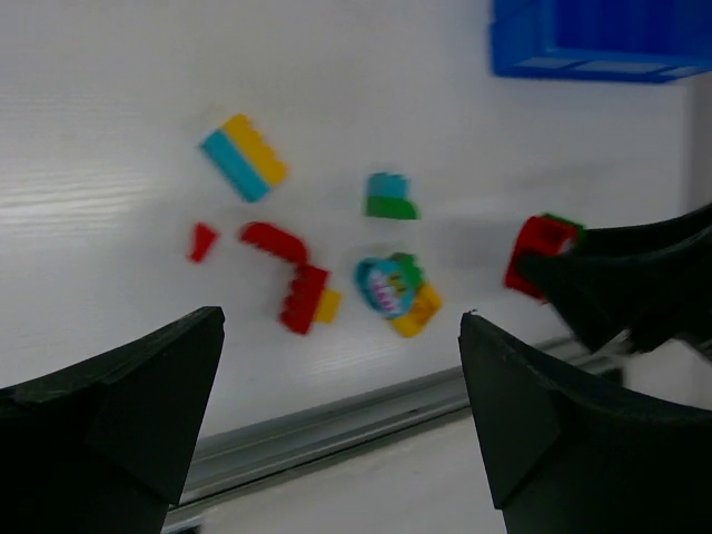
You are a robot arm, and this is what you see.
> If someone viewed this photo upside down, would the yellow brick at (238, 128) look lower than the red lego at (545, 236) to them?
yes
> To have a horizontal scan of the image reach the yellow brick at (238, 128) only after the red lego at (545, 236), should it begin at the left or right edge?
right
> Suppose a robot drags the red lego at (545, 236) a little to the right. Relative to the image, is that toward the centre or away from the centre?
away from the centre
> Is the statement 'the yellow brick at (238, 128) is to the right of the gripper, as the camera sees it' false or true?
false
